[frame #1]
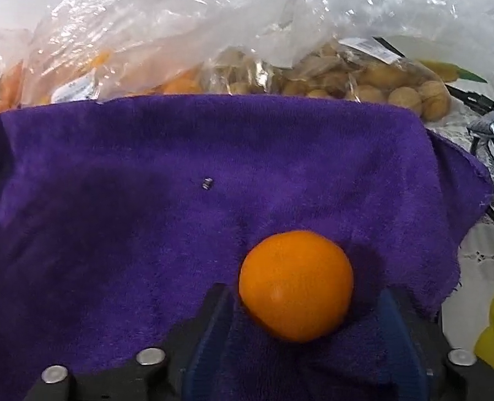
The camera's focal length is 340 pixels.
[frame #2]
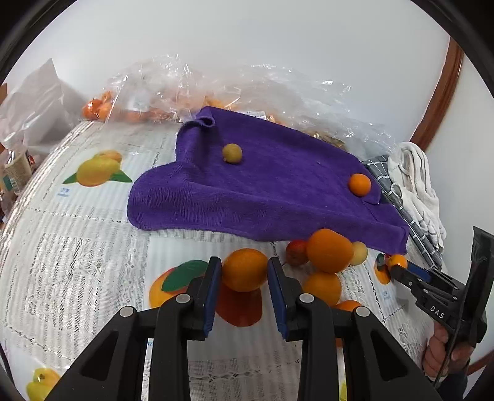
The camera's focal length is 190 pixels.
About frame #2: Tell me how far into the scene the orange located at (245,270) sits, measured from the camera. 118 millimetres
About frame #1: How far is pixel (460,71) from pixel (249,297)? 219 millimetres
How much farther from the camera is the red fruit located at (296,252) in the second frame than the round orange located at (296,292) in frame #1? 49 millimetres
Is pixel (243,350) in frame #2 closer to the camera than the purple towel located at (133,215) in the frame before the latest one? yes
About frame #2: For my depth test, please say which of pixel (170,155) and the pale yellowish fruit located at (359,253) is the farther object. pixel (170,155)
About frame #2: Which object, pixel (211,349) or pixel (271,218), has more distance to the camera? pixel (271,218)
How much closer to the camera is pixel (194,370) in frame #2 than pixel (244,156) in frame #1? 101 millimetres
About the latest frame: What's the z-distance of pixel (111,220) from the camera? 134 millimetres
